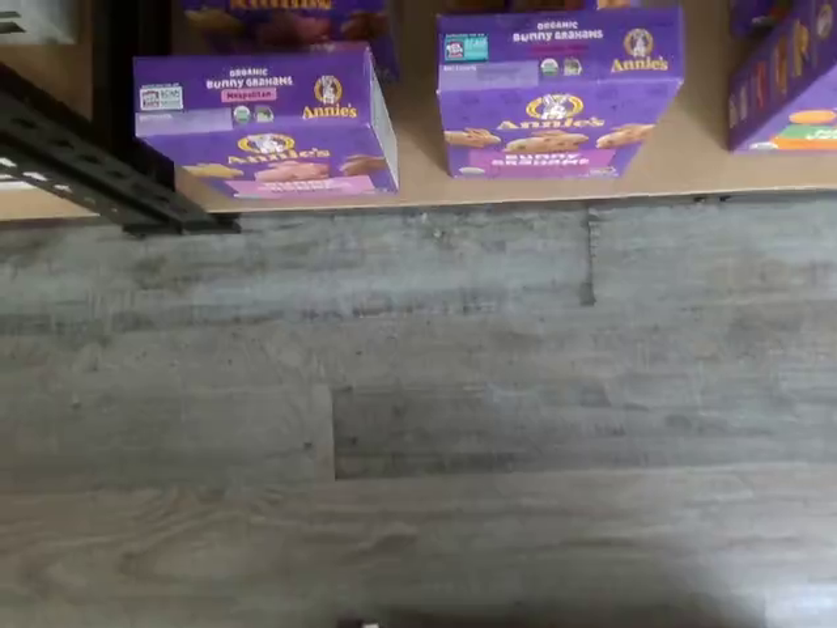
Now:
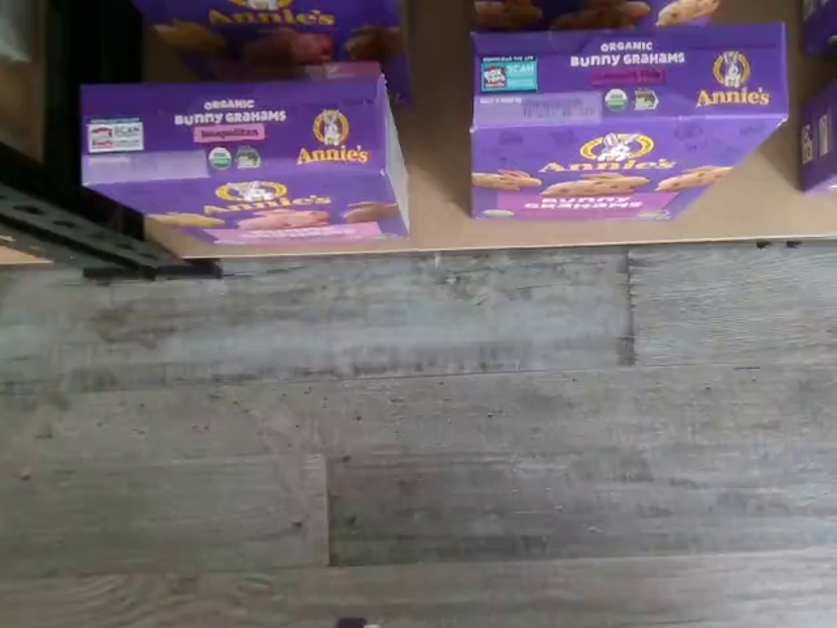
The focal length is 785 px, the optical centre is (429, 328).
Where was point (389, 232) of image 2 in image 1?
[380, 186]
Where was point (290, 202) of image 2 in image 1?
[297, 154]
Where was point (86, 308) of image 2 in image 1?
[125, 260]
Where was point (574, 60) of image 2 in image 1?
[516, 36]
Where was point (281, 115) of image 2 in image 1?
[289, 80]
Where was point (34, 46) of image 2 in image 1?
[80, 31]
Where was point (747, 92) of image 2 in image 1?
[650, 60]
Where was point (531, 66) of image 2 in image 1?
[483, 41]
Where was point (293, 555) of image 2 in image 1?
[302, 469]
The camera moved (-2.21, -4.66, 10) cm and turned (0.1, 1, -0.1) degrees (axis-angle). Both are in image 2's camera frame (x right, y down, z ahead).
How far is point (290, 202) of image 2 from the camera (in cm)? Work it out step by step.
Same point in image 1: (297, 154)
Lens distortion: small
With the camera's turn undone = (297, 154) rotated by (-0.1, -1, 0.1) degrees = (283, 155)
Parallax in y = 155 - 202 = -47 px
Pixels from centre = 155 - 328 = -173 px
Depth = (focal length · move down - pixels from centre · move ahead) / parallax = (785 · (-4.66) - (-173) · 10) / (-47) = (-3658.1 - (-1730)) / (-47) = -1928.1 / (-47) = 41.0 cm
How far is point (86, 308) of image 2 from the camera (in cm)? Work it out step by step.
Same point in image 1: (125, 260)
Lens distortion: small
With the camera's turn undone = (125, 260) rotated by (-0.1, -1, 0.1) degrees = (109, 260)
Parallax in y = 260 - 308 = -48 px
Pixels from centre = 260 - 328 = -68 px
Depth = (focal length · move down - pixels from centre · move ahead) / parallax = (785 · (-4.66) - (-68) · 10) / (-48) = (-3658.1 - (-680)) / (-48) = -2978.1 / (-48) = 62.0 cm
